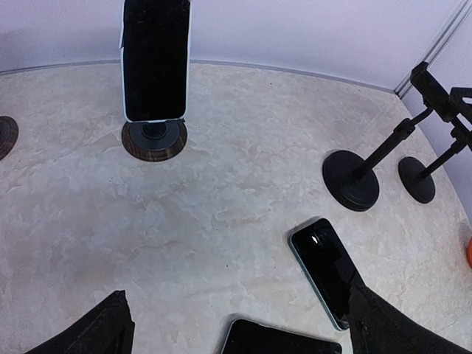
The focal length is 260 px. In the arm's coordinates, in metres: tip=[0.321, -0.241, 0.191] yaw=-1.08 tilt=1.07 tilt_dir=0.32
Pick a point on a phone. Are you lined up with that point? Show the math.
Phone: pixel (330, 269)
Where the gripper would land if it went straight down: (189, 322)
Offset right in the picture ~ 0.173 m
Offset up in the picture ~ 0.061 m
Picture right, in the arm's axes = (cos(yaw), sin(yaw)) = (cos(-1.08), sin(-1.08)) = (0.471, -0.882)
Picture up, in the arm's axes = (-sin(yaw), cos(yaw)) = (0.882, 0.471)
Move = offset right * picture right + offset up * picture up = 0.173 * (0.471, -0.882) + 0.061 * (0.882, 0.471) = (0.135, -0.124) m
New position = tip + move = (0.321, -0.241) + (0.135, -0.124) = (0.456, -0.365) m
Distance to move = sqrt(0.135**2 + (-0.124)**2) = 0.183 m
Lined up (within 0.02 m)? 0.183 >= 0.02, so no
